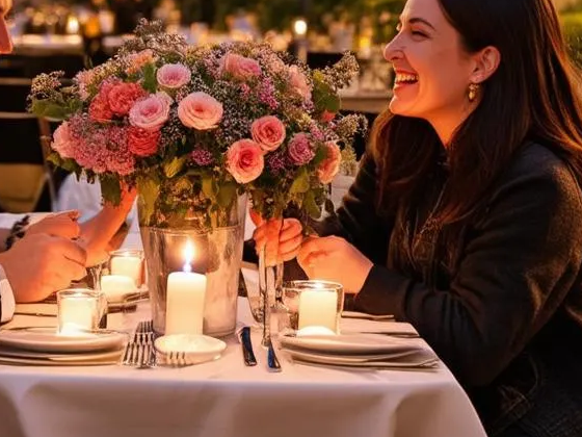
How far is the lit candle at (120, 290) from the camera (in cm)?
339.6
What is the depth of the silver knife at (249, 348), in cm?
294.3
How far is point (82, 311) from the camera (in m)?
3.049
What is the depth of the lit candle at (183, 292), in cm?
303.5
